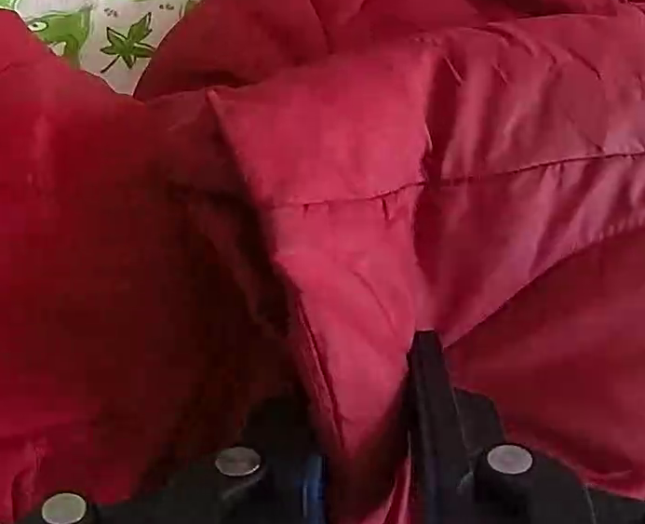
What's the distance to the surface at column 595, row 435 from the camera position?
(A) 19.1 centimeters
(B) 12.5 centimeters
(B) 12.5 centimeters
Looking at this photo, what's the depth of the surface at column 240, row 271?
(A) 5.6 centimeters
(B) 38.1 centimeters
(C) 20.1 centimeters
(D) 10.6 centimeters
(D) 10.6 centimeters
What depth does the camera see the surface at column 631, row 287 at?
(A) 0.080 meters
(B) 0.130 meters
(B) 0.130 meters
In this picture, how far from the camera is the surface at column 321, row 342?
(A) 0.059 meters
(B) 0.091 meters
(B) 0.091 meters
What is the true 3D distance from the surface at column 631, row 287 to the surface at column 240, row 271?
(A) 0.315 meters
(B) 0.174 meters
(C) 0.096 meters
(C) 0.096 meters
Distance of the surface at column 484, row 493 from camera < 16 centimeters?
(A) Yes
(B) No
(A) Yes
